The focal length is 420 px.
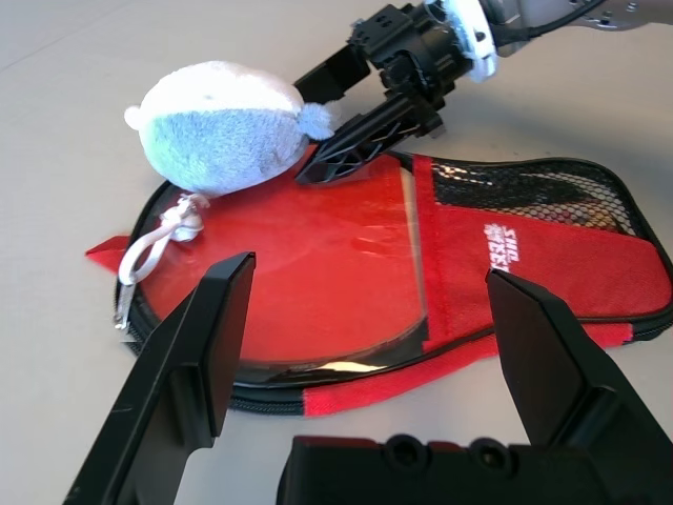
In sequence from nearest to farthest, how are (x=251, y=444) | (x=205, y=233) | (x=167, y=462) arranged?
1. (x=167, y=462)
2. (x=251, y=444)
3. (x=205, y=233)

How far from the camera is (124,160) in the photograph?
0.308m

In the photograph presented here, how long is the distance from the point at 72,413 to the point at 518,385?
0.193m

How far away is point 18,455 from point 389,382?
0.165m

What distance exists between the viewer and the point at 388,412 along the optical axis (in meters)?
0.186

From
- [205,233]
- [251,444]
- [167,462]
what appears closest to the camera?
[167,462]

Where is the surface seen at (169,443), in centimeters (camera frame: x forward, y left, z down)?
(7.6, 3.1, 3.5)

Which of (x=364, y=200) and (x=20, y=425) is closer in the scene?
(x=20, y=425)

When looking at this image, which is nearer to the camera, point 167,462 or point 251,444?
point 167,462

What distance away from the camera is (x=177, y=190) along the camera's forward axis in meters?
0.265

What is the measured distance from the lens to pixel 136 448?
6.2 cm

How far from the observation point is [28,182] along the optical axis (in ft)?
0.961

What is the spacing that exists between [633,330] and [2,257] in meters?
0.353

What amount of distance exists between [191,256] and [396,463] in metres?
0.204

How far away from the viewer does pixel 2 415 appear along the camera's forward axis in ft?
0.622

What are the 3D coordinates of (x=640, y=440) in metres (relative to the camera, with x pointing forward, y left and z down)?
(0.069, -0.051, 0.031)

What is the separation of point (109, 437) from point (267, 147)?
186 mm

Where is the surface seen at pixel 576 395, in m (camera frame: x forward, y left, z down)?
(0.078, -0.046, 0.027)

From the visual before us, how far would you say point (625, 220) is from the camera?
0.239m

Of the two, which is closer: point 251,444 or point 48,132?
point 251,444

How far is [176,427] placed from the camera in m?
0.079

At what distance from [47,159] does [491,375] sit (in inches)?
13.29

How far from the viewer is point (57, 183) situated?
0.292 meters
